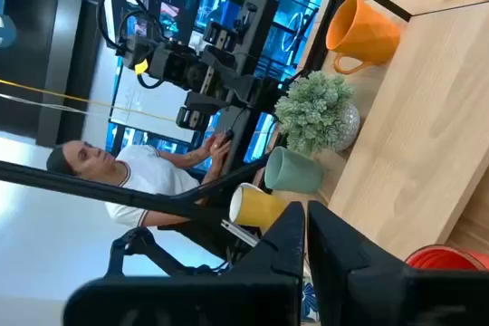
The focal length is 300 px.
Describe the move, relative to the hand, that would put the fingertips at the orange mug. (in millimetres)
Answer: right: 127, up: 82 and forward: 409
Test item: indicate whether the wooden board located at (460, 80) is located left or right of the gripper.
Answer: right
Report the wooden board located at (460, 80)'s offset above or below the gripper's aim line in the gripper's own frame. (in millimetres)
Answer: up: 31
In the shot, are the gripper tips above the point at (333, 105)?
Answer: no
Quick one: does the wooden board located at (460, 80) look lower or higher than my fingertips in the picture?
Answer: higher
